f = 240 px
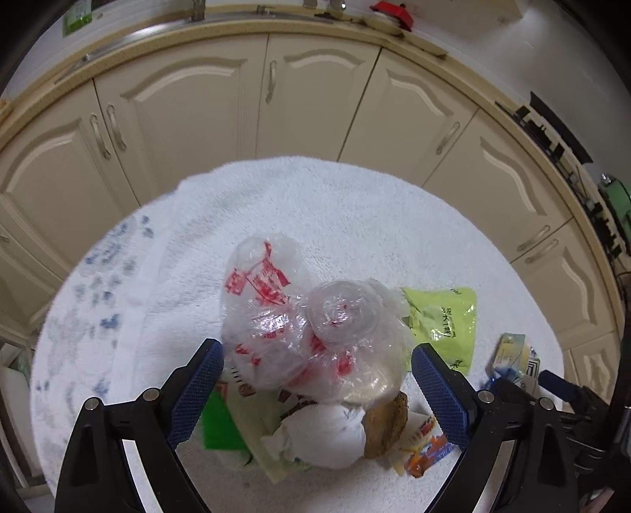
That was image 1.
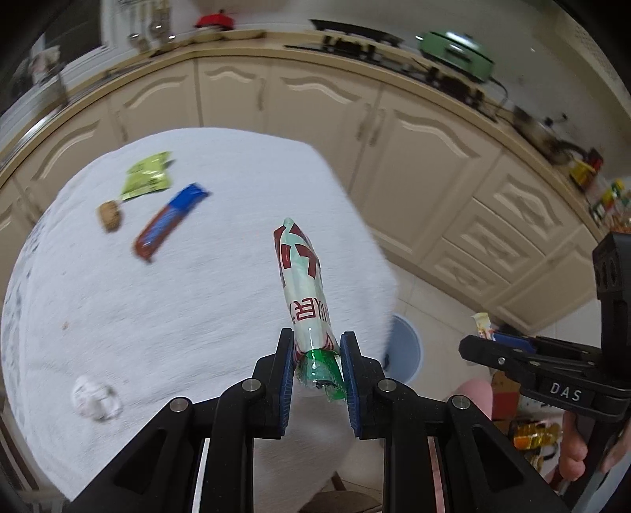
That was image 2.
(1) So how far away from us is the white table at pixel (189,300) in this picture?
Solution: About 225 mm
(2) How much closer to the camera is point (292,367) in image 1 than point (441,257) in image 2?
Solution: 889 mm
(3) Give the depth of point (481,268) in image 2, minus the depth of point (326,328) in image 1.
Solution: 801 mm
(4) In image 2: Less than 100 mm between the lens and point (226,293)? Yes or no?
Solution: No
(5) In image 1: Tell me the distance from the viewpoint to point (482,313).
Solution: About 211 mm
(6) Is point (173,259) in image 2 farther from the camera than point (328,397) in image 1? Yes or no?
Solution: Yes
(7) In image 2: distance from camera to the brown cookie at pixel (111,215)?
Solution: About 240 mm
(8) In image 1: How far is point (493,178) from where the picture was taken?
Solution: About 545 mm
